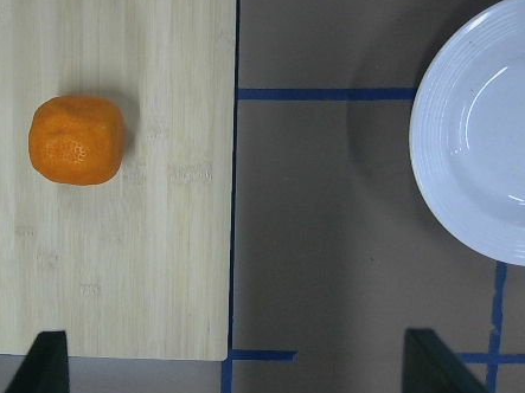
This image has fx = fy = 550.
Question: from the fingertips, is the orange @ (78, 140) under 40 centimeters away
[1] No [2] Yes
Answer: [2]

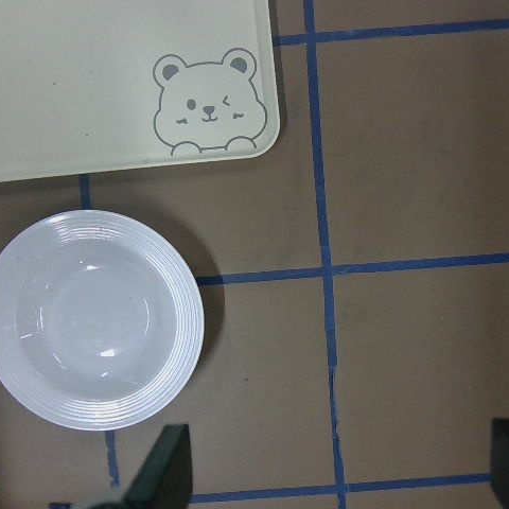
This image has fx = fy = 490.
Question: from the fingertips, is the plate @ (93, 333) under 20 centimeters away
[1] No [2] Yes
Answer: [1]

